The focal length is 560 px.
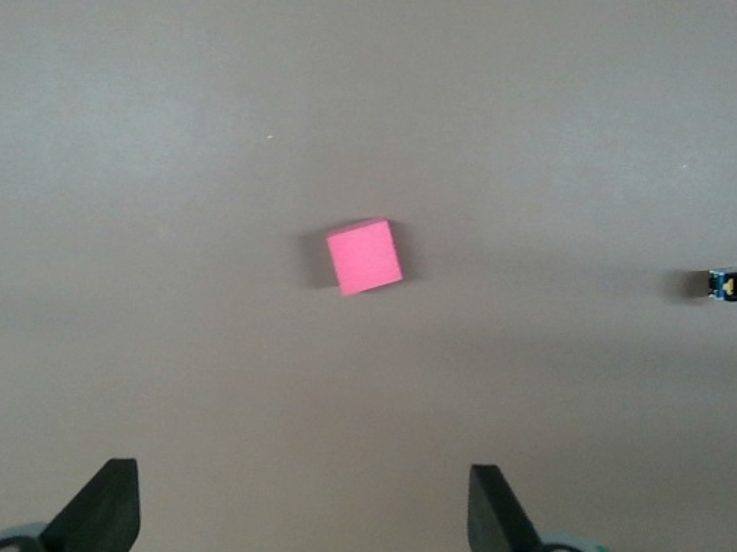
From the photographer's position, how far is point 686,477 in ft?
2.171

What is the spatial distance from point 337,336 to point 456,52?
0.317m

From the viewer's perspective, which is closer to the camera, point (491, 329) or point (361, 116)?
point (361, 116)

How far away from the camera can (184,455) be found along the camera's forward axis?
620 mm

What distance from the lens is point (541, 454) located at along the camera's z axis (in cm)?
64.6

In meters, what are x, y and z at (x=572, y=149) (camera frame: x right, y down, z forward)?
(0.210, -0.131, 0.593)

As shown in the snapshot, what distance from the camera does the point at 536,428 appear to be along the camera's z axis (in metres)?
0.641

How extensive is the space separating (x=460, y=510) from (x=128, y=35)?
626mm

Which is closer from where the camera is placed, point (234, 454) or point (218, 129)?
point (218, 129)

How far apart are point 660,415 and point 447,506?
10.35 inches

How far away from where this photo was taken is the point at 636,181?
60.3 cm

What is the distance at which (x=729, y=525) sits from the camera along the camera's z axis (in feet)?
2.214

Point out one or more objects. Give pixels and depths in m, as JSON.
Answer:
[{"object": "red cube", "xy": [364, 255], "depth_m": 0.539}]

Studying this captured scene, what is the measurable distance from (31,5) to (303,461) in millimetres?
552

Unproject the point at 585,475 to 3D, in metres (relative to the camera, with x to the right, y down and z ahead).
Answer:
(0.249, 0.230, 0.654)

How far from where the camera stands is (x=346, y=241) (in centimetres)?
53.7

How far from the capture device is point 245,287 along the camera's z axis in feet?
1.952
